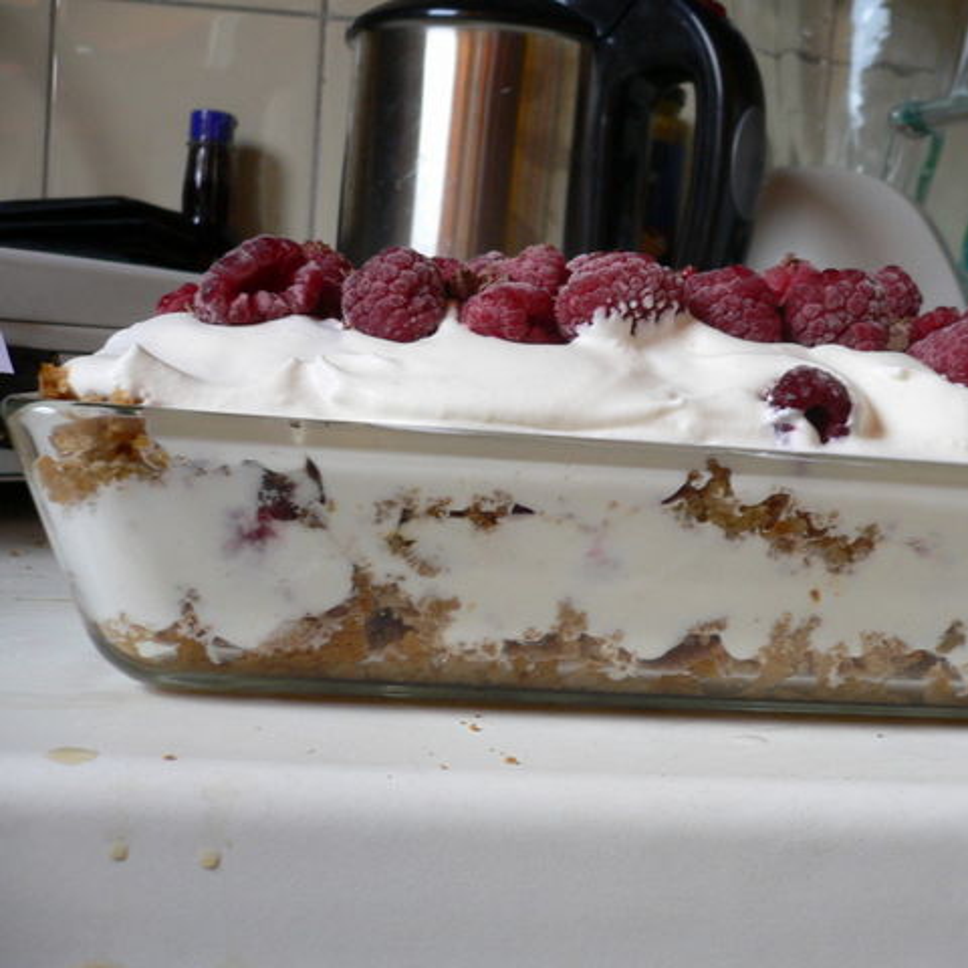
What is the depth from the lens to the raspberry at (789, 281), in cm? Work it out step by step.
Edges: (776, 300), (815, 265)
Actual size parallel to the image plane ~ 1.3 cm
Size in pixels = sqrt((815 - 776)**2 + (300 - 265)**2) = 52 px
Focal length ~ 1300 px
Depth = focal length * actual size / size in pixels = 1300 * 1.3 / 52 = 32.5 cm
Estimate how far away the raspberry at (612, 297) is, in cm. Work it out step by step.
Edges: (554, 304), (683, 281)
Actual size parallel to the image plane ~ 2.9 cm
Size in pixels = sqrt((683 - 554)**2 + (304 - 281)**2) = 131 px
Depth = focal length * actual size / size in pixels = 1300 * 2.9 / 131 = 28.8 cm
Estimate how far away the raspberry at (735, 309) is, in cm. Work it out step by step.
Edges: (687, 306), (779, 306)
Actual size parallel to the image plane ~ 2.0 cm
Size in pixels = 779 - 687 = 92 px
Depth = focal length * actual size / size in pixels = 1300 * 2.0 / 92 = 28.3 cm
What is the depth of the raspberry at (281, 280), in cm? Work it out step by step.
Edges: (197, 284), (351, 271)
Actual size parallel to the image plane ~ 3.4 cm
Size in pixels = sqrt((351 - 197)**2 + (284 - 271)**2) = 155 px
Depth = focal length * actual size / size in pixels = 1300 * 3.4 / 155 = 28.5 cm
